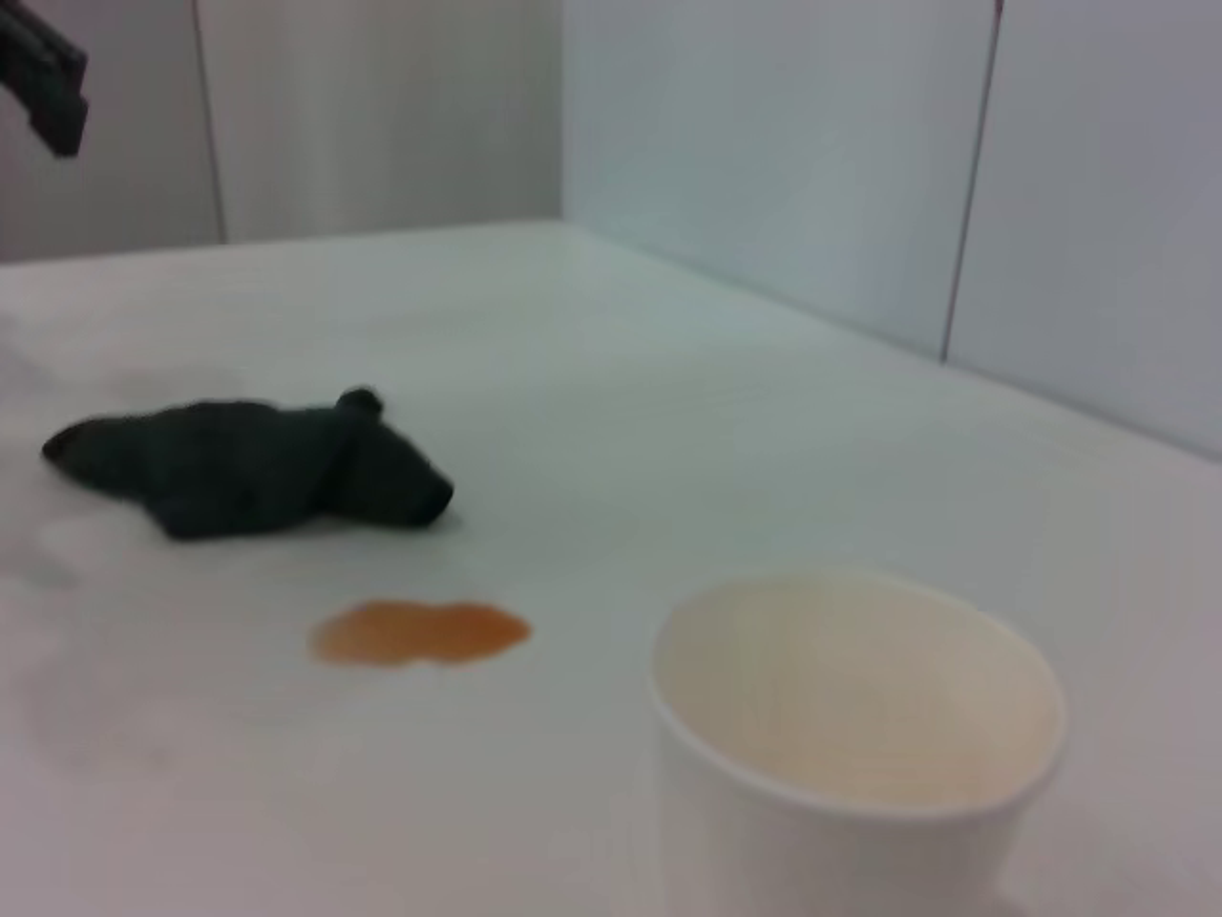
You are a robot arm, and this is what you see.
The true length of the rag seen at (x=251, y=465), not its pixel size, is 13.5 centimeters.
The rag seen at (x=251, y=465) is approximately 4.8 centimeters in width.
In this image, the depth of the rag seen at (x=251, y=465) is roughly 38.9 centimeters.
